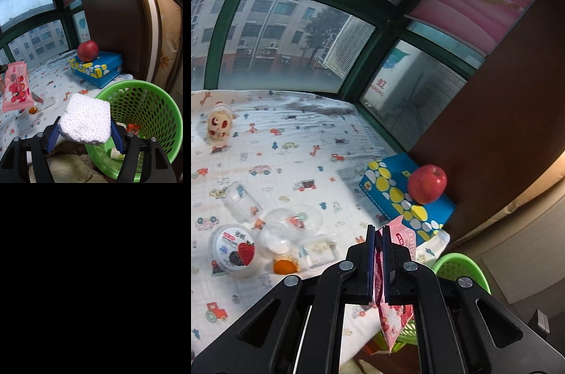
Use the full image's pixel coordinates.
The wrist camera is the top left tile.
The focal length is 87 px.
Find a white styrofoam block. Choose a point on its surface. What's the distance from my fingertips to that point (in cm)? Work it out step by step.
Where the fingertips would meet: pixel (85, 119), depth ~ 12.9 cm
White styrofoam block: pixel (86, 121), depth ~ 10.3 cm
Ahead = object depth - fingertip depth = 10.3 - 12.9 = -2.6 cm
Right of the fingertips ~ 0.2 cm
Down from the fingertips ~ -0.6 cm
Straight-line distance = sqrt(ahead**2 + right**2 + down**2) = sqrt((-2.6)**2 + 0.2**2 + (-0.6)**2) = 2.7 cm
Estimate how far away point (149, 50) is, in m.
0.223
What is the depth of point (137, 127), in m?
0.321
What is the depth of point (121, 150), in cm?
6.1
